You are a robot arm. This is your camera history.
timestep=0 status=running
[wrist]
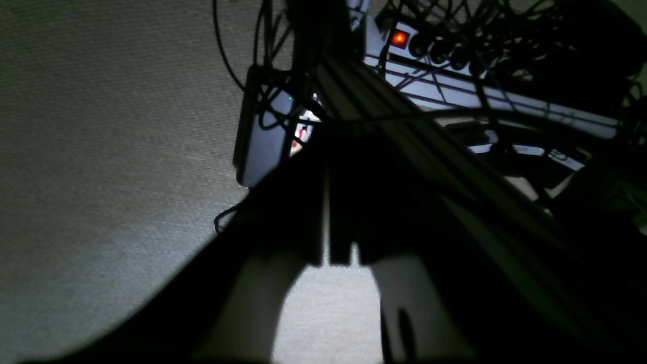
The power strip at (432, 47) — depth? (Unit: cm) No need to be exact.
Around 54 centimeters.
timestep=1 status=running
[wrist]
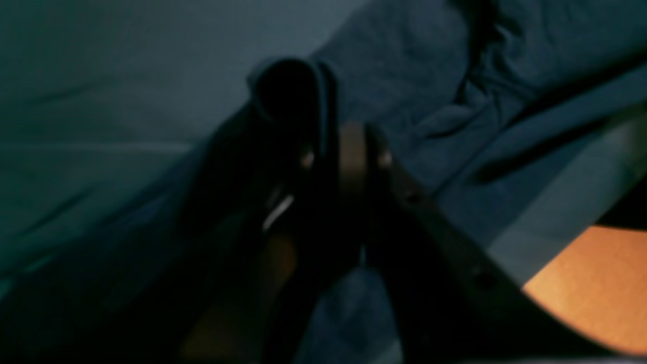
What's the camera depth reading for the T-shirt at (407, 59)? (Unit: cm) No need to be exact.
Approximately 18 centimeters.
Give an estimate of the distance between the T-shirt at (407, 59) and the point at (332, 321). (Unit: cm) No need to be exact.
15 centimeters
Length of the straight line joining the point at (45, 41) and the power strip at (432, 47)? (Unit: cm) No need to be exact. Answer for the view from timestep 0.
The distance is about 60 centimeters.
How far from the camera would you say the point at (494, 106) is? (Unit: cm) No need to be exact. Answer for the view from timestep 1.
The camera is 18 centimeters from the point at (494, 106).
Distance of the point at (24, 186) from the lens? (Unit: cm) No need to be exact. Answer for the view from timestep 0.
Maybe 63 centimeters.
